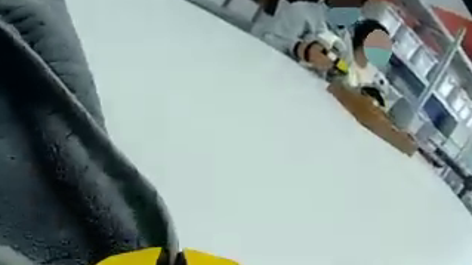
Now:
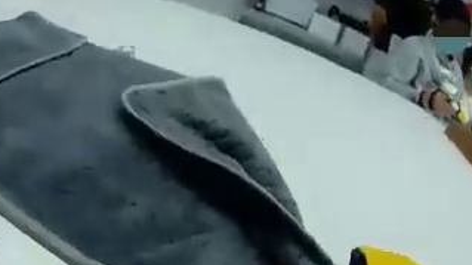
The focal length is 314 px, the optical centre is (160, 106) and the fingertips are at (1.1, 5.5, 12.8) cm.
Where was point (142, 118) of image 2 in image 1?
out of view
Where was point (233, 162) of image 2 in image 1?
[24, 40]
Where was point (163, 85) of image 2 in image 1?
out of view
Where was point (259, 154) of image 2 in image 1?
[63, 36]
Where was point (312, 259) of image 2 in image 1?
[107, 169]
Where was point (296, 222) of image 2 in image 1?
[90, 119]
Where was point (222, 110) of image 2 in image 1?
[49, 9]
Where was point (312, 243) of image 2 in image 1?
[110, 149]
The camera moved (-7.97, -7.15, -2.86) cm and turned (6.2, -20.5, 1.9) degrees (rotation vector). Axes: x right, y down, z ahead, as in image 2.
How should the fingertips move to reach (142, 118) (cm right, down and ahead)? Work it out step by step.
In image 1: out of view, so can't triangulate
Estimated depth ≈ 31.0 cm
Right of the camera = (x − centre x) × depth / focal length = (142 − 160) × 31.0 / 314 = -1.8 cm
Down from the camera = (y − centre y) × depth / focal length = (118 − 106) × 31.0 / 314 = 1.2 cm
From the fingertips = (right, down, depth) − fingertips = (-1.8, 1.2, 31.0) − (1.1, 5.5, 12.8) = (-2.9, -4.3, 18.2) cm
If I closed now, would that point be between the fingertips? no
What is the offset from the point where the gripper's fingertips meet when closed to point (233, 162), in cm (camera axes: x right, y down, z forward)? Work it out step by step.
In image 1: (24, 40)
Lens distortion: too large to triangulate
Estimated depth ≈ 25.7 cm
Right of the camera ≈ 6.1 cm
Down from the camera ≈ 4.7 cm
From the fingertips = (right, down, depth) − fingertips = (6.1, 4.7, 25.7) − (1.1, 5.5, 12.8) = (5.0, -0.8, 12.9) cm
If I closed now, would that point be between the fingertips? no
